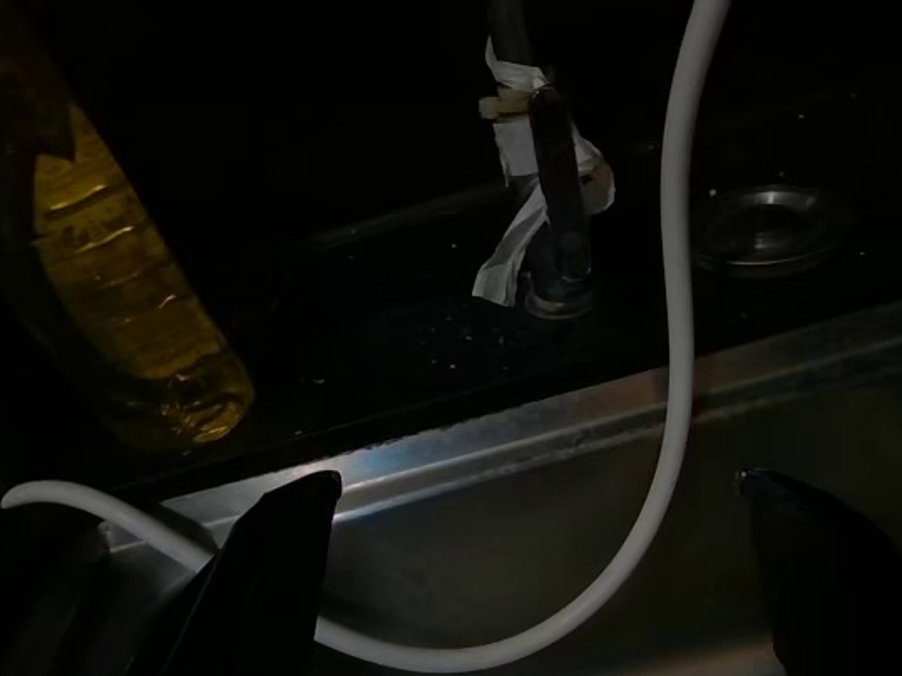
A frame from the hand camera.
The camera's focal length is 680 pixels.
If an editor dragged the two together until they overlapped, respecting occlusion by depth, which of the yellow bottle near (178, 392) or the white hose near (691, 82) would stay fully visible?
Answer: The white hose.
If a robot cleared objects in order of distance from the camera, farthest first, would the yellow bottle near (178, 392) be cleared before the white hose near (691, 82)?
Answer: Yes.
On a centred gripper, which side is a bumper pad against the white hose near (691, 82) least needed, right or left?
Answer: Left.
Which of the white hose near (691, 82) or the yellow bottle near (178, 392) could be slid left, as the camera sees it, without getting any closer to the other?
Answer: The yellow bottle.
